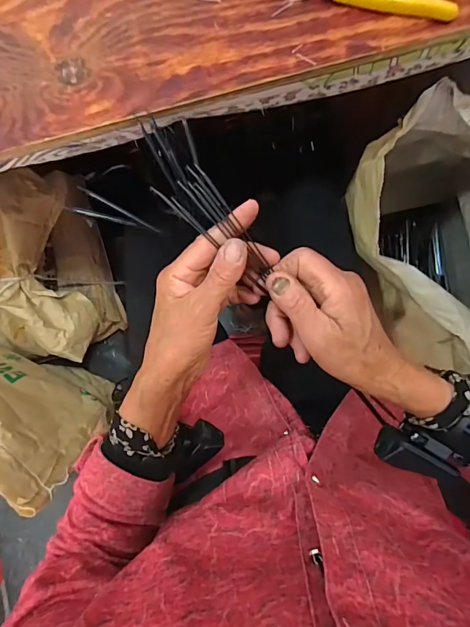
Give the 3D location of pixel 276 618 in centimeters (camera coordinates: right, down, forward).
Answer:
(2.2, 16.4, 20.6)

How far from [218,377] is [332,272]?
262mm

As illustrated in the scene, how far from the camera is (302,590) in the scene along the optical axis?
22.6cm

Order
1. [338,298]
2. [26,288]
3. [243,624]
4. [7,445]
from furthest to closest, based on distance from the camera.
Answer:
[26,288] → [7,445] → [338,298] → [243,624]

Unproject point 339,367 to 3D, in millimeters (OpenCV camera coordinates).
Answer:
(79, 42, 304)

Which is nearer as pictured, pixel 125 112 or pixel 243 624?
pixel 243 624

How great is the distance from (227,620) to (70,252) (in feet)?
2.97

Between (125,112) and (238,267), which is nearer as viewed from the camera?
(238,267)

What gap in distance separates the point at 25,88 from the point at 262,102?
0.916 ft

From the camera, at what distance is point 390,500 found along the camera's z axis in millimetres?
327

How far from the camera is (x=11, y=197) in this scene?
717mm

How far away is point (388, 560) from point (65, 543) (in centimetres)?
25.5

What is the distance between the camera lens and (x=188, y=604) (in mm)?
223

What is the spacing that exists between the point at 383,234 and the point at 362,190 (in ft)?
1.85

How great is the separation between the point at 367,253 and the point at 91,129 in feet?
1.29

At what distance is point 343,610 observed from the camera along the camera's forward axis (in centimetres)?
19.9

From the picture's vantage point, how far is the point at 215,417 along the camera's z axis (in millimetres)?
466

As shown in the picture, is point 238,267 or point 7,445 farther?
point 7,445

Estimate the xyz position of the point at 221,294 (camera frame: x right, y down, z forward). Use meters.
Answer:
(-0.011, -0.014, 0.299)

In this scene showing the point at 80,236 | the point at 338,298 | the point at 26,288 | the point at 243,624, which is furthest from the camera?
the point at 80,236

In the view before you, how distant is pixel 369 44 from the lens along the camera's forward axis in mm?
374

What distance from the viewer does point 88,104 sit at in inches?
14.80

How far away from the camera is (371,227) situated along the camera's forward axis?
0.56 metres
